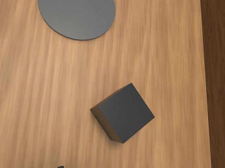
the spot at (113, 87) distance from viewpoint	0.243 m
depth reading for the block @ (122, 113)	0.191 m
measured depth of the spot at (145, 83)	0.258 m
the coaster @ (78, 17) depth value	0.243 m
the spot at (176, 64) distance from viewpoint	0.279 m
